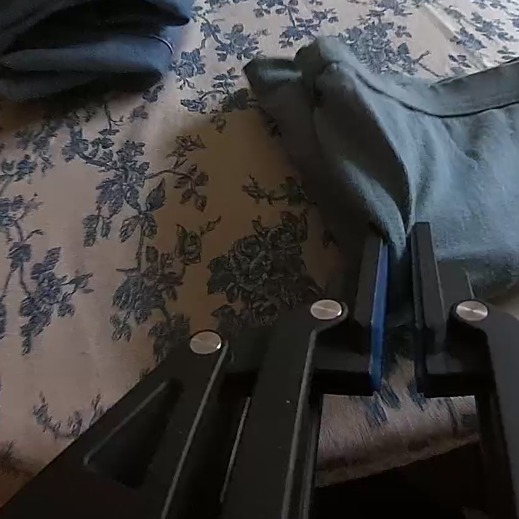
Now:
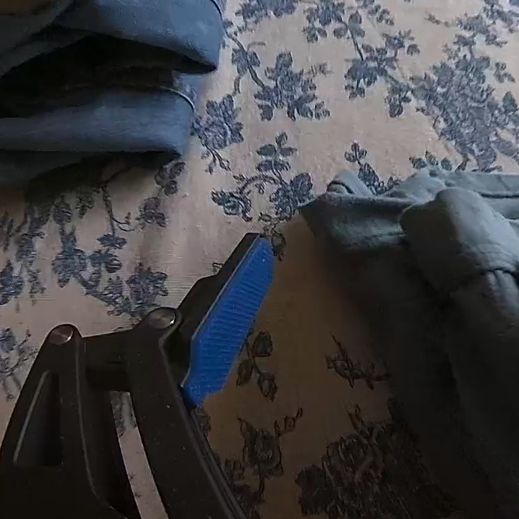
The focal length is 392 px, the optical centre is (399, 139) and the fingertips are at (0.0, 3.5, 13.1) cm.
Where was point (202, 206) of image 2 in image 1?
[173, 107]
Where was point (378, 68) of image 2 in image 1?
[305, 30]
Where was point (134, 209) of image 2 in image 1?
[126, 113]
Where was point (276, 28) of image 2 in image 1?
[234, 10]
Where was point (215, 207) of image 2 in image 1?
[182, 108]
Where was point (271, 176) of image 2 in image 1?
[221, 90]
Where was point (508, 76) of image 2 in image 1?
[407, 33]
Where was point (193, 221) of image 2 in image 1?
[166, 115]
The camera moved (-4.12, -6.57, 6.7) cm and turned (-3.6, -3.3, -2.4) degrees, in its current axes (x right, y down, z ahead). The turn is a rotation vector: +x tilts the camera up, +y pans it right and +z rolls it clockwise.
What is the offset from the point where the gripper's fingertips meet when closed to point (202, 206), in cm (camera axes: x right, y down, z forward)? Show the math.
Same point in image 1: (173, 107)
Lens distortion: too large to triangulate
Depth ≈ 14.7 cm
Right of the camera ≈ -8.2 cm
Down from the camera ≈ 2.8 cm
Offset = (right, down, depth) - fingertips = (-8.2, 2.8, 14.7) - (0.0, 3.5, 13.1) = (-8.2, -0.7, 1.6) cm
If I closed now, would that point be between the fingertips? no
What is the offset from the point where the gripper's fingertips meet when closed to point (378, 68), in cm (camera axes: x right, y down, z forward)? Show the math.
Same point in image 1: (305, 30)
Lens distortion: too large to triangulate
Depth ≈ 22.5 cm
Right of the camera = (x - centre x) · depth / focal length = (378 - 399) · 22.5 / 392 = -1.2 cm
Down from the camera = (y - centre y) · depth / focal length = (68 - 139) · 22.5 / 392 = -4.1 cm
Offset = (right, down, depth) - fingertips = (-1.2, -4.1, 22.5) - (0.0, 3.5, 13.1) = (-1.2, -7.6, 9.4) cm
If I closed now, would that point be between the fingertips? no
